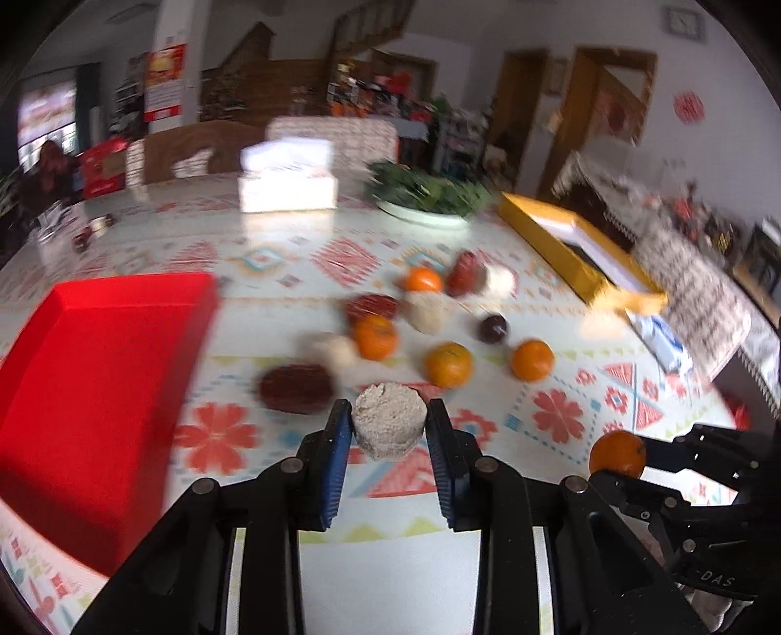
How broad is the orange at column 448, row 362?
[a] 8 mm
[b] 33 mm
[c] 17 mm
b
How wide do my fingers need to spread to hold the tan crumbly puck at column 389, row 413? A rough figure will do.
26 mm.
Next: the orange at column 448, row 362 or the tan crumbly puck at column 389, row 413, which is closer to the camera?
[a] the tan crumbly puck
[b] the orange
a
